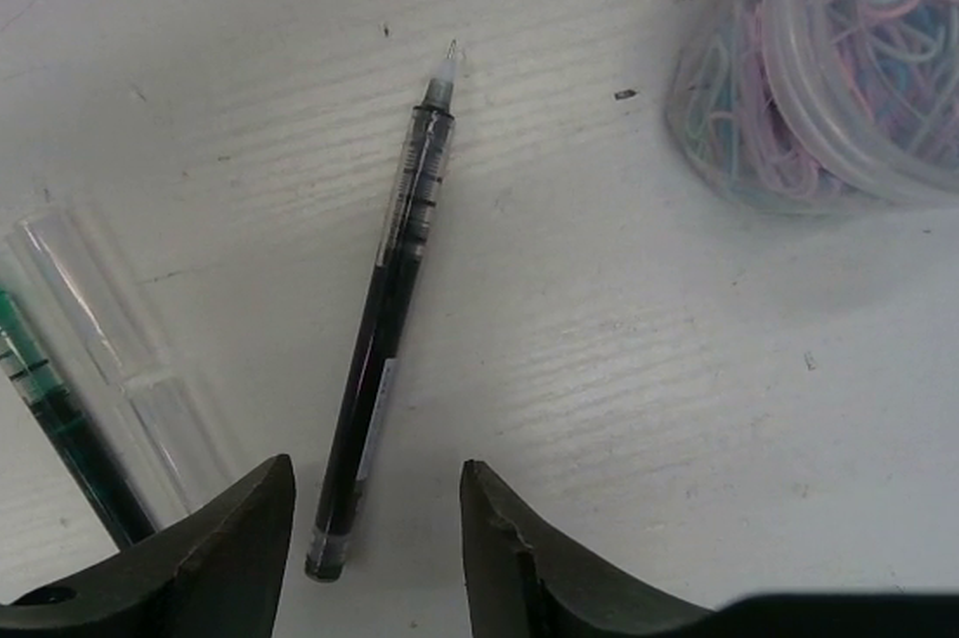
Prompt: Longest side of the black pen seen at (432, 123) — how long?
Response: 0.124 metres

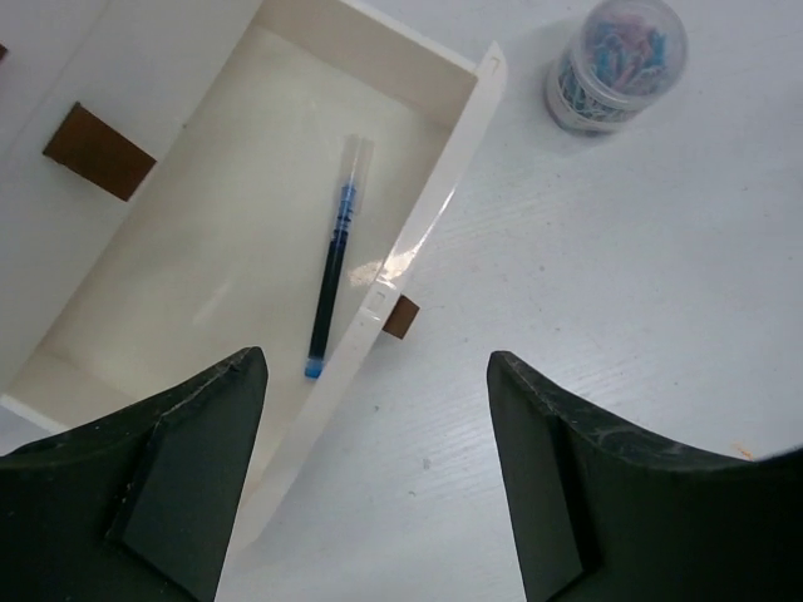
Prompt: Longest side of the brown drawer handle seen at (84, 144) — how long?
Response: 0.034 metres

